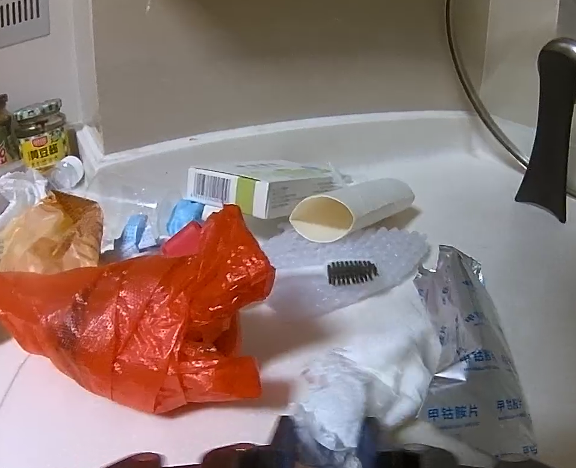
**Question:** Work out whether point (307, 295) or point (262, 89) is the more distant one.
**Answer:** point (262, 89)

**Question:** I'm checking: point (277, 453) further than 20 centimeters from the camera?
**Answer:** no

**Question:** Point (489, 255) is how far from the camera?
**Answer:** 31.4 centimeters

**Question:** the depth at point (501, 223)?
**Answer:** 36.6 centimeters

